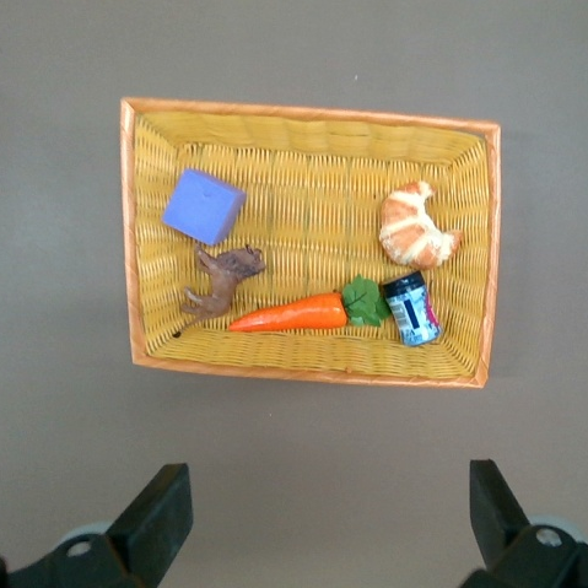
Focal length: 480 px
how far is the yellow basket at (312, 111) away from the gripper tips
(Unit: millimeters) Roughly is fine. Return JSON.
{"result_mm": 406}
